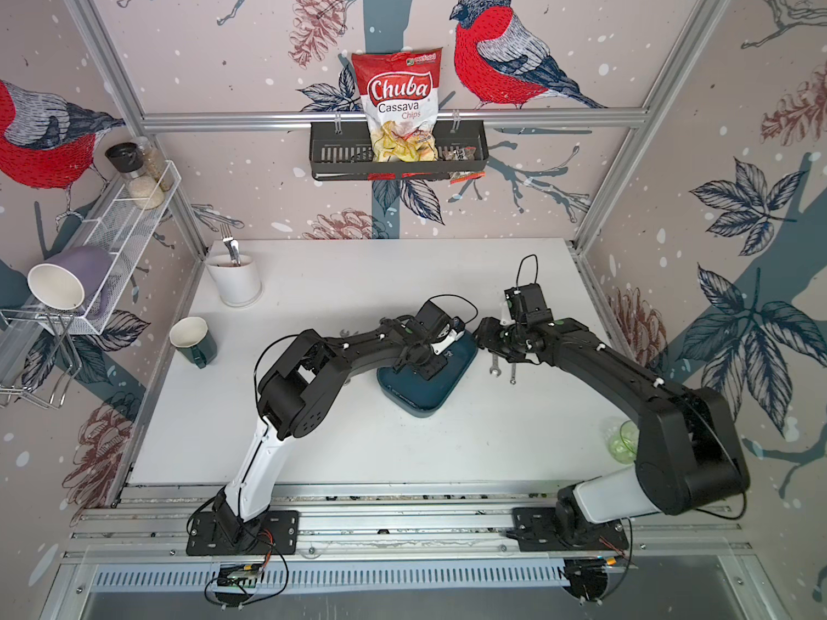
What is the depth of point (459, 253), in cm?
122.4
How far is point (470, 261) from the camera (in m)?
1.213
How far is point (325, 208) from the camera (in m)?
1.192
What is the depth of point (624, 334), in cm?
107.6
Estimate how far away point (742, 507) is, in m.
0.421
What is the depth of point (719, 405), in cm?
45.3
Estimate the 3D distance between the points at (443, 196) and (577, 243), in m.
0.462
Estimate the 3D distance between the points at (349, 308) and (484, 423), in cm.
44.8
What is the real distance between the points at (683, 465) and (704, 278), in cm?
55.3
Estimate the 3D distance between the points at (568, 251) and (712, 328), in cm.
46.5
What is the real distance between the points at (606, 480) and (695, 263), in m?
0.533
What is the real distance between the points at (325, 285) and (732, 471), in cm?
89.4
